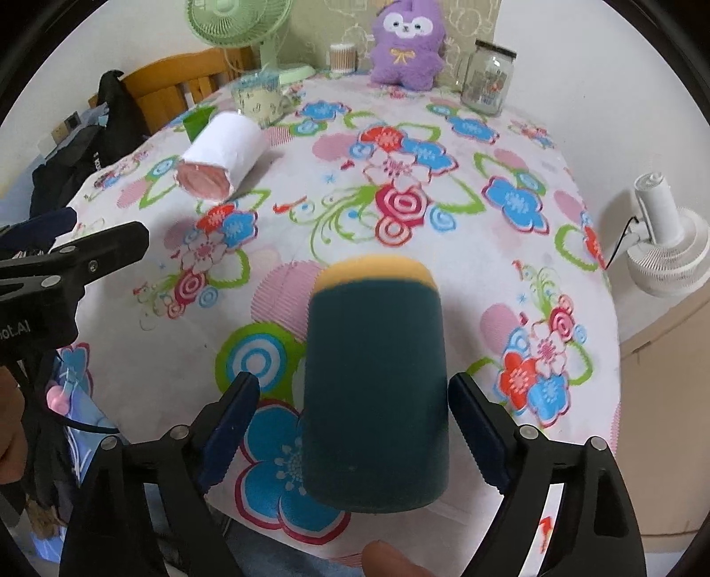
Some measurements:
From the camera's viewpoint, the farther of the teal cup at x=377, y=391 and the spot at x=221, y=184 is the spot at x=221, y=184.
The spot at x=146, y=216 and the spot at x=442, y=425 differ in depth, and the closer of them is the spot at x=442, y=425.
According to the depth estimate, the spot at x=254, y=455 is 13.0 centimeters from the camera.
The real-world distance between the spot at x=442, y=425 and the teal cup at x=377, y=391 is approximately 3.2 centimeters.
